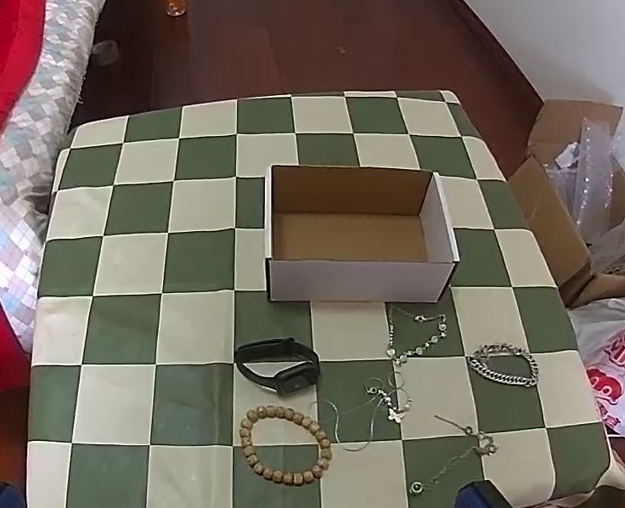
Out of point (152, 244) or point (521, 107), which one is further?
point (521, 107)

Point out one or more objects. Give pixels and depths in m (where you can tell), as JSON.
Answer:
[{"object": "black smart band", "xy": [279, 364]}, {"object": "wooden bead bracelet", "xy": [284, 444]}, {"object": "green-checked table", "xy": [148, 300], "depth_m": 0.501}, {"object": "empty open cardboard box", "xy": [358, 234], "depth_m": 0.564}, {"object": "silver chain bracelet", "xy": [504, 364]}]

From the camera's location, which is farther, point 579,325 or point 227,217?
point 579,325

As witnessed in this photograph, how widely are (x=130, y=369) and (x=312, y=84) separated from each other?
1168 mm

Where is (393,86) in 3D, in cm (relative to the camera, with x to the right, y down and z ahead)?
(24.6, -49.5, 147.1)

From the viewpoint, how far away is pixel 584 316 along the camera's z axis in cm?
90.6

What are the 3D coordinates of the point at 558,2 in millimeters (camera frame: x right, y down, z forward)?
(679, -693, 1183)

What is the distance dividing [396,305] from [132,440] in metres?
0.283

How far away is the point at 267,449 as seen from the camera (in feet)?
1.380

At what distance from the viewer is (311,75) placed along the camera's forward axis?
1476mm

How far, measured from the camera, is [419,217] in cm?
58.5

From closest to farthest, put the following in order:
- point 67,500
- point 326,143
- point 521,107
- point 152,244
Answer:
point 67,500
point 152,244
point 326,143
point 521,107

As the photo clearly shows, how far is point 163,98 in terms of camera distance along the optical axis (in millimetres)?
1392

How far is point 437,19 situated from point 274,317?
5.440 ft

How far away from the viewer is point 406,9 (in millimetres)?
1790

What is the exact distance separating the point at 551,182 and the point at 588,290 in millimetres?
234

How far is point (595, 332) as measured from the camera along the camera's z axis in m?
0.863

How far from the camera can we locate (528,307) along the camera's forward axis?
52.7cm
